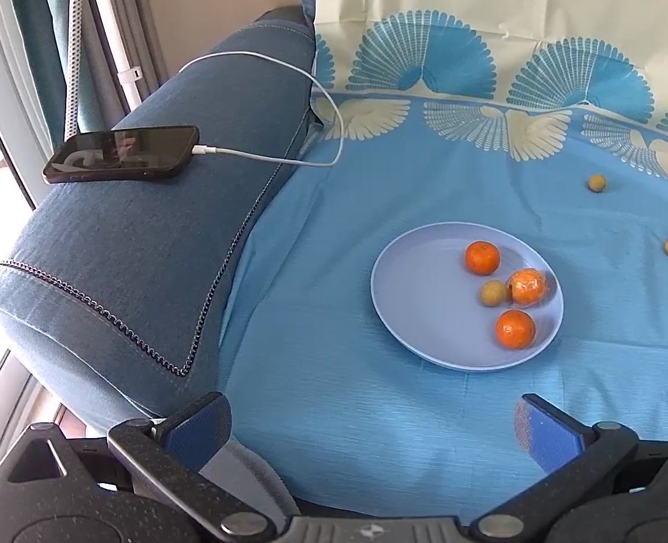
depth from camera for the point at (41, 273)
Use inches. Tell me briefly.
The camera sees the point at (41, 273) at a depth of 11.4 in.
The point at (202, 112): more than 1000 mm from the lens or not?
no
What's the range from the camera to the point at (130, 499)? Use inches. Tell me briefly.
The camera is separated from the point at (130, 499) by 2.5 in.
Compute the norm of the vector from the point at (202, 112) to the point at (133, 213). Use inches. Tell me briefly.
Straight-line distance, the point at (202, 112) to the point at (133, 213): 7.0 in.
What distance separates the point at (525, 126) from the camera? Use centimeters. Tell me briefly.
The point at (525, 126) lies at roughly 65.4 cm from the camera.
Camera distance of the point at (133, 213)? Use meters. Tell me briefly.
The point at (133, 213) sits 0.351 m from the camera.
